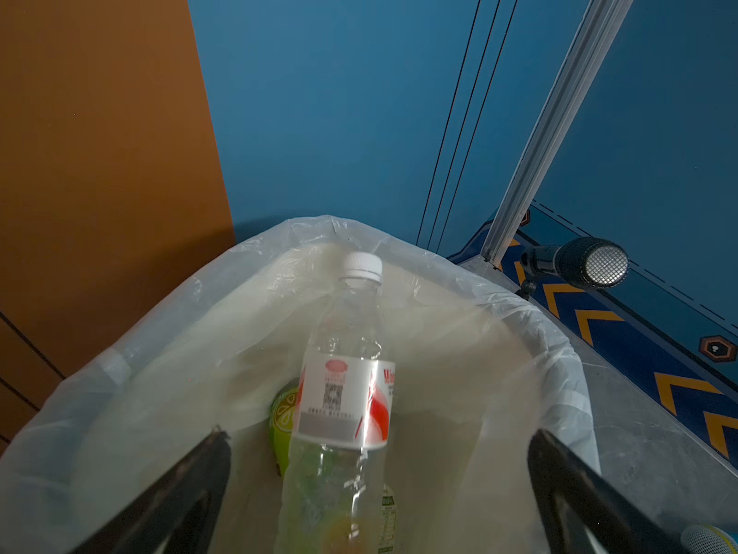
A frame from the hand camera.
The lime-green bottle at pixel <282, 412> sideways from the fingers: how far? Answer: left: 97mm
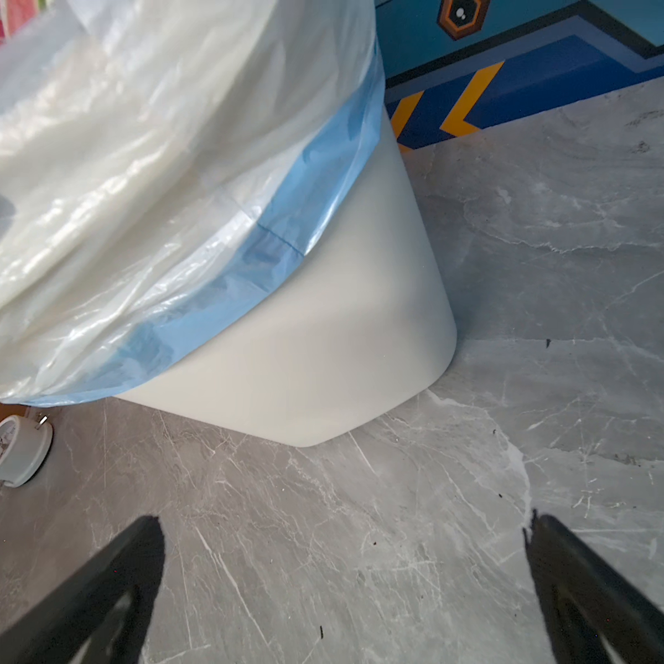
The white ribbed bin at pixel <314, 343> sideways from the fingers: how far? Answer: left: 14mm
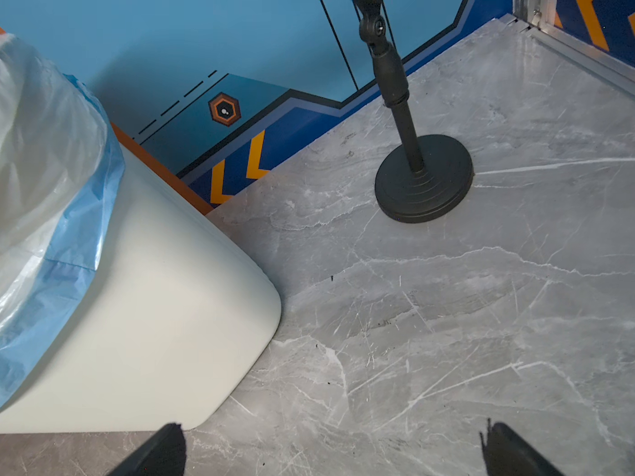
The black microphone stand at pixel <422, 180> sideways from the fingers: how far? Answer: right: 106mm
